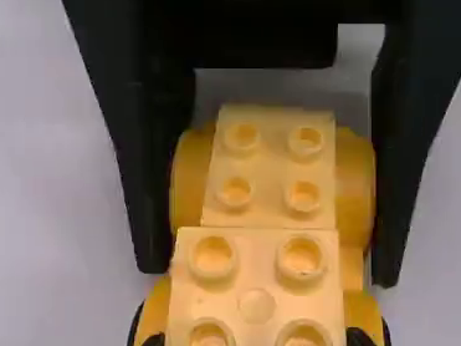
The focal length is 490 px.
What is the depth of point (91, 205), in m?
0.16
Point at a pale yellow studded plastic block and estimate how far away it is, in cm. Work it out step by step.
Position in the image: (272, 161)
Opposite edges: (210, 165), (334, 169)
Apparent size = √((334 - 210)² + (169 - 165)²) = 124 px
Physical size ≈ 3.0 cm
Depth = focal length · physical size / apparent size = 490 · 3.0 / 124 = 11.9 cm
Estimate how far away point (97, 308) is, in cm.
14.5
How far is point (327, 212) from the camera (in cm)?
11.3
